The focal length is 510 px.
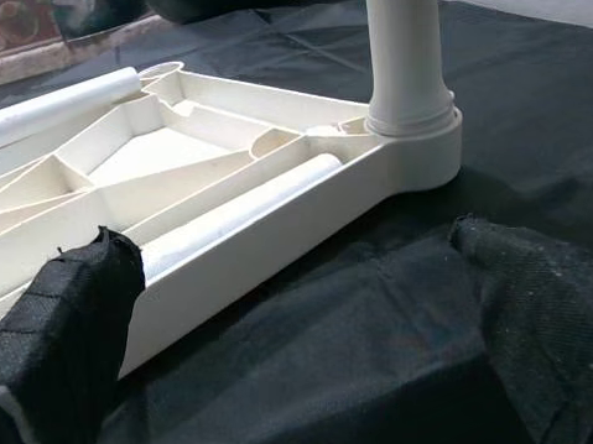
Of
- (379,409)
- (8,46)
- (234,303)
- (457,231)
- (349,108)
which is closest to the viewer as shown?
(457,231)

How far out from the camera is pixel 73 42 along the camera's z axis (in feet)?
3.466

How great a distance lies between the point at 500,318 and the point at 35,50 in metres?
1.209

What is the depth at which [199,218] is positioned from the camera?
0.777ft

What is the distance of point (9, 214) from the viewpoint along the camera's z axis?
25.6 centimetres

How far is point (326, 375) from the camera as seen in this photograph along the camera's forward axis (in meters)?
0.190

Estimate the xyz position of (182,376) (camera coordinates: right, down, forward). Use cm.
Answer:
(-4.6, 6.2, 20.1)

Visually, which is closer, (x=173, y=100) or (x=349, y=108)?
(x=349, y=108)

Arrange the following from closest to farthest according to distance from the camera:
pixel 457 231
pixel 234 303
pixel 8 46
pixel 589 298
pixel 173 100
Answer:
pixel 589 298, pixel 457 231, pixel 234 303, pixel 173 100, pixel 8 46

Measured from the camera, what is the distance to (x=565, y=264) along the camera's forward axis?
78mm

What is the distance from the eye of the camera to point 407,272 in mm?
227

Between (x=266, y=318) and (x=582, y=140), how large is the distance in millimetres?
213

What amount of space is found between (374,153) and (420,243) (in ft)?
0.159

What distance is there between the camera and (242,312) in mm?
225

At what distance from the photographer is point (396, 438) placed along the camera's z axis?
166mm

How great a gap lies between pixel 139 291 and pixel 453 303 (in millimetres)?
145

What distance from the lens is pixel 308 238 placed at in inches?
9.47

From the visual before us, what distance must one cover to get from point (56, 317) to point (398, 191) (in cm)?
22.7

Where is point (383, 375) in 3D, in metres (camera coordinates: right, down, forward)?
(0.031, 0.055, 0.185)

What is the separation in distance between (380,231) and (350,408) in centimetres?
10.2

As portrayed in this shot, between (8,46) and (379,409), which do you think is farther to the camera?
(8,46)

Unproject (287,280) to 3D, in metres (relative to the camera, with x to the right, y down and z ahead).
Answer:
(-0.004, 0.027, 0.238)

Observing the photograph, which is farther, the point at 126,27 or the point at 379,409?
the point at 126,27
